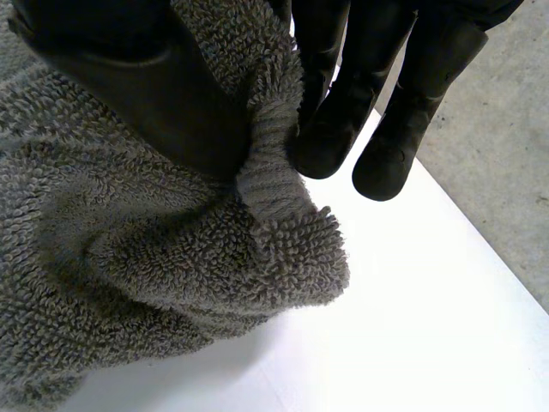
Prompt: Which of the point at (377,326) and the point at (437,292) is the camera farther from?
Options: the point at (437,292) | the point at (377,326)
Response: the point at (437,292)

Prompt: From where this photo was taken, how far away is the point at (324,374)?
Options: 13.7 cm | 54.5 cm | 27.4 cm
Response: 27.4 cm

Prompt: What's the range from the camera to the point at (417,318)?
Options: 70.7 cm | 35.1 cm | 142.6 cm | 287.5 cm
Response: 35.1 cm

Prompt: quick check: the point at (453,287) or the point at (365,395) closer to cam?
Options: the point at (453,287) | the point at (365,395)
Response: the point at (365,395)

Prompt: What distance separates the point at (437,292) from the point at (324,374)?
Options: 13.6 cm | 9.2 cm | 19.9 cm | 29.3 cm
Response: 19.9 cm

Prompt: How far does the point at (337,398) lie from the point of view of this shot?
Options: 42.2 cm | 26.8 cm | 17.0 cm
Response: 26.8 cm

